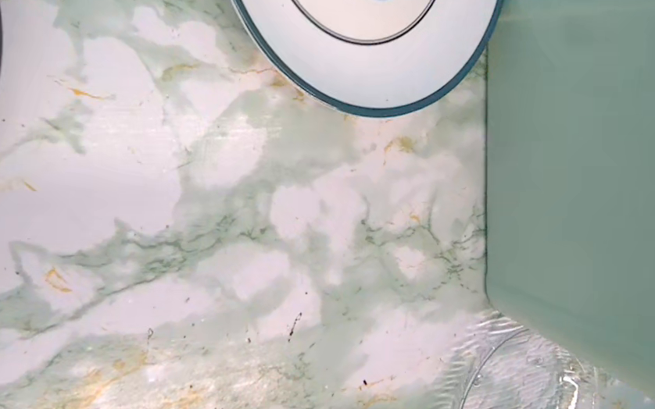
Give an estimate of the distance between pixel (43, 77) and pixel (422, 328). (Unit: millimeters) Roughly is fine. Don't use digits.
Two hundred forty-five millimetres.
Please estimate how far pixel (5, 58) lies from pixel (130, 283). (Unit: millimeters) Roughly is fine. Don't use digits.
One hundred millimetres.
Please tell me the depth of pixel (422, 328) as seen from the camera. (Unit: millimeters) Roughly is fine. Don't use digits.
Three hundred thirty-one millimetres.
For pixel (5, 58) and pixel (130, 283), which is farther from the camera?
Pixel (130, 283).
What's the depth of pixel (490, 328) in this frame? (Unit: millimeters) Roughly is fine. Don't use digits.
Three hundred sixty-five millimetres.
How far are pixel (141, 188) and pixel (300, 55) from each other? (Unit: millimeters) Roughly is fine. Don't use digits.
Ninety-three millimetres.
